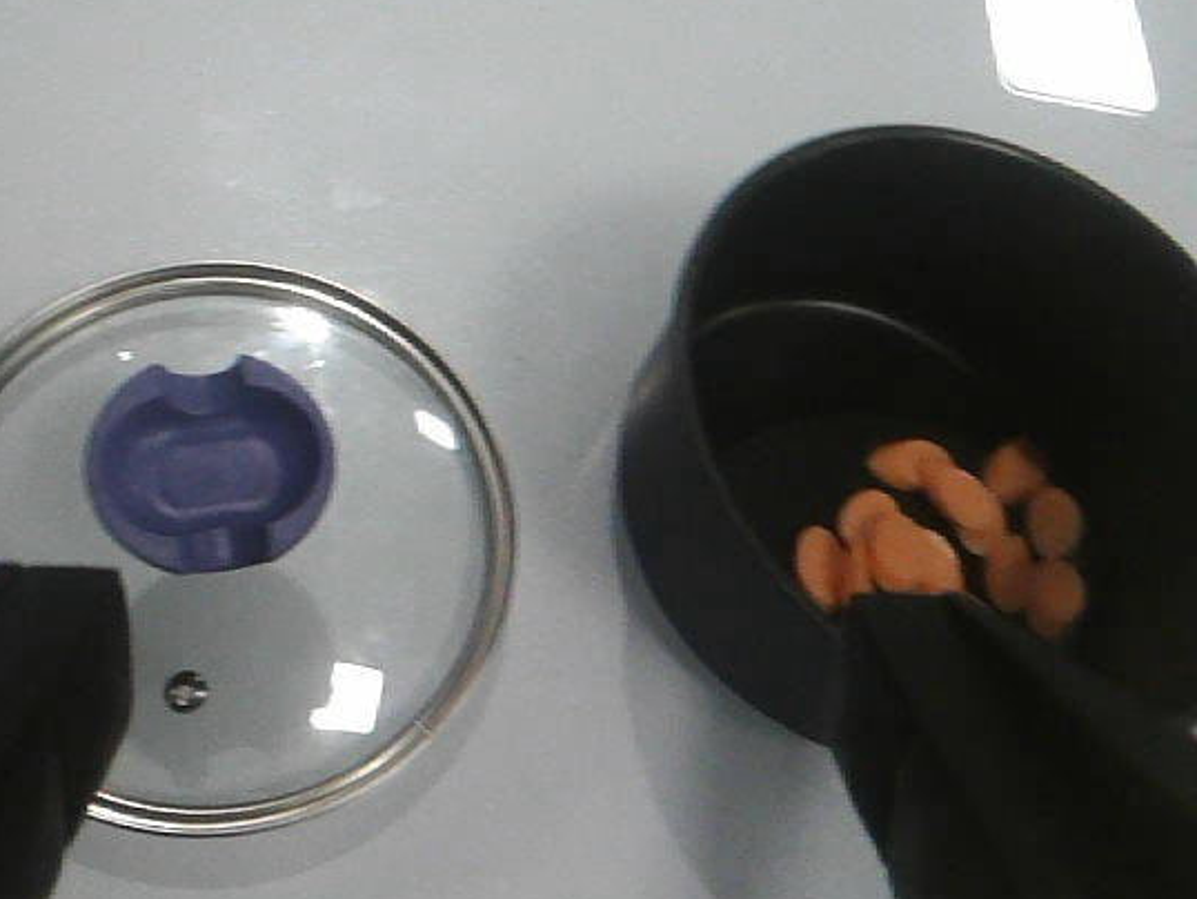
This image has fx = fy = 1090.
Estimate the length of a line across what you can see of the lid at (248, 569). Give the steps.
Real span ≈ 17.9 cm
Opposite edges: (17, 327), (418, 747)
Apparent span = √((418 - 17)² + (747 - 327)²) = 581 px
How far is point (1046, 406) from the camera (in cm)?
35.6
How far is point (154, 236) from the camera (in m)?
0.370
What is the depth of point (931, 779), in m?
0.085
